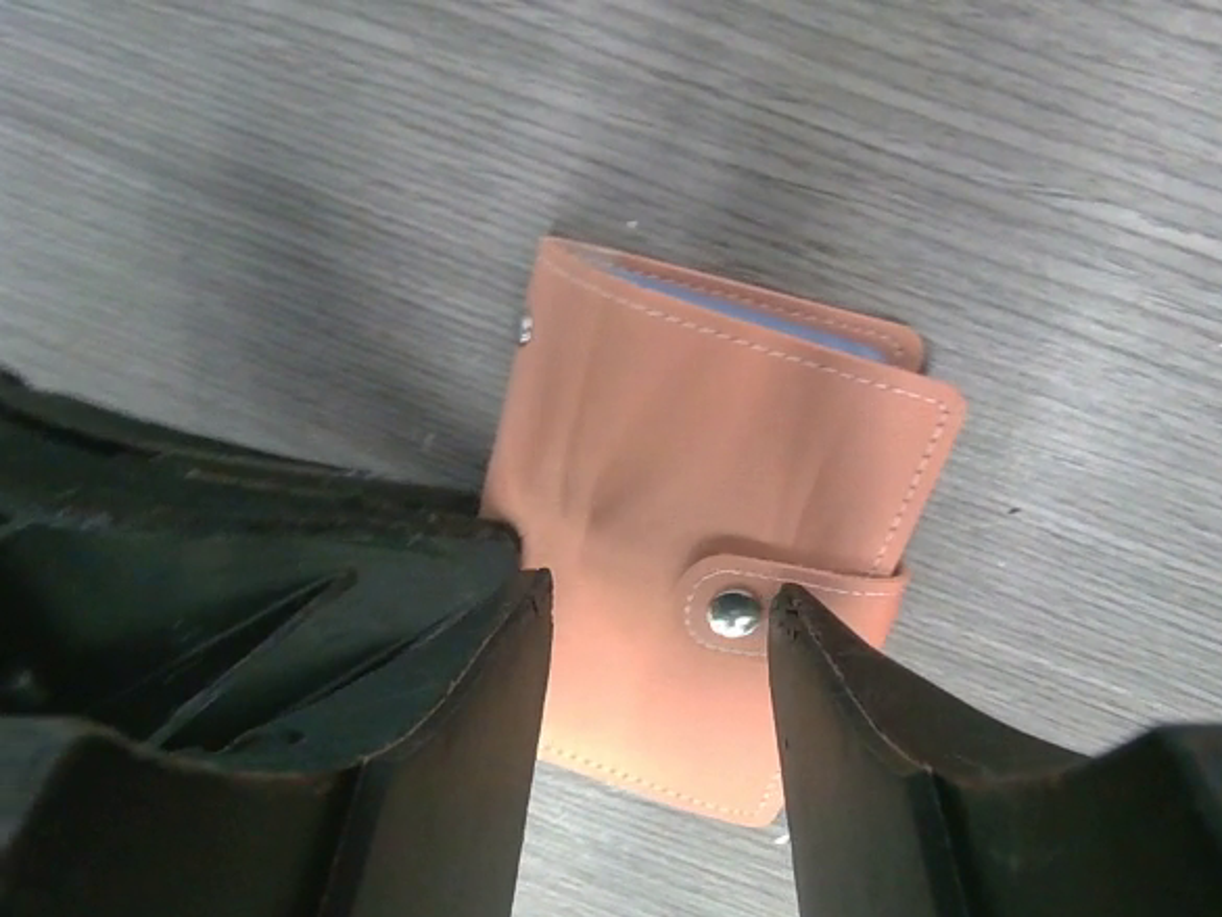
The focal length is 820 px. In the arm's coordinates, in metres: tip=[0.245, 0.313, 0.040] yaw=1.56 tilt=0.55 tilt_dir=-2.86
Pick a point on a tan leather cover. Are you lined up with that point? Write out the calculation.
Tan leather cover: pixel (694, 450)
Where the gripper would land: (662, 583)
Gap right in the image: about 0.006 m
Gap up in the image: about 0.027 m
Image right, in the arm's axes = (cos(yaw), sin(yaw)) = (cos(1.56), sin(1.56)) = (0.011, 1.000)
Image up, in the arm's axes = (-sin(yaw), cos(yaw)) = (-1.000, 0.011)
Move = gap right * image right + gap up * image up = 0.006 * (0.011, 1.000) + 0.027 * (-1.000, 0.011) = (-0.027, 0.006) m
Target = tip + move = (0.245, 0.313) + (-0.027, 0.006) = (0.218, 0.319) m
Length of the move = sqrt((-0.027)^2 + 0.006^2) = 0.028 m
Lined up (within 0.02 m)? 0.028 >= 0.02, so no
